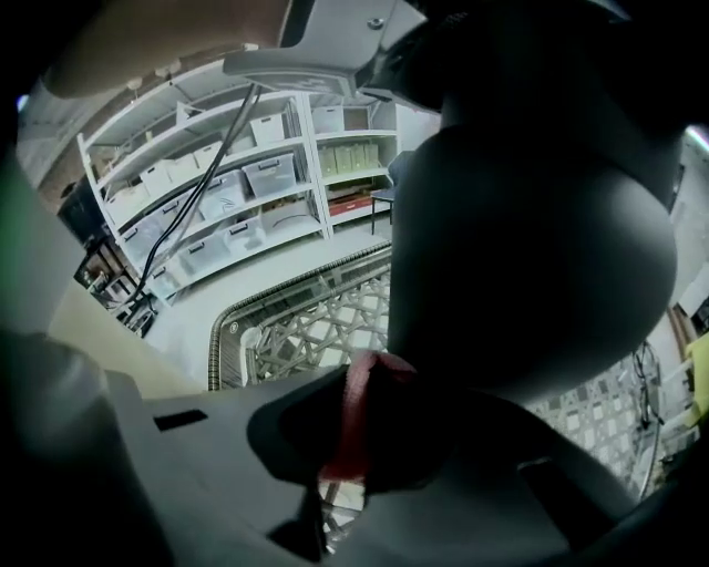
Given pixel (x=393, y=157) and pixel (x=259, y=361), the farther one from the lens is pixel (x=393, y=157).
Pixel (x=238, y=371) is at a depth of 17.0 cm.
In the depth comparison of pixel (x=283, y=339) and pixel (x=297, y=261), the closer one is pixel (x=283, y=339).
